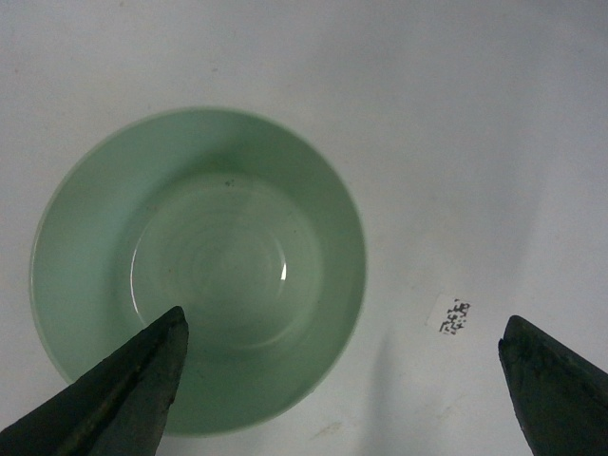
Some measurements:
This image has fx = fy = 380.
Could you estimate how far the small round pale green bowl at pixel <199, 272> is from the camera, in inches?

7.0 in

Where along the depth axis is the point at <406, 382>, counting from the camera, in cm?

18.2 cm

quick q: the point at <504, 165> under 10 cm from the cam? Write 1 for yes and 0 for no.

0

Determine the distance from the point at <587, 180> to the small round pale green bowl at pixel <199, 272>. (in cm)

21.4 cm

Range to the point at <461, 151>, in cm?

20.5 cm

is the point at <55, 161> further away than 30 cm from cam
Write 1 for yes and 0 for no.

0

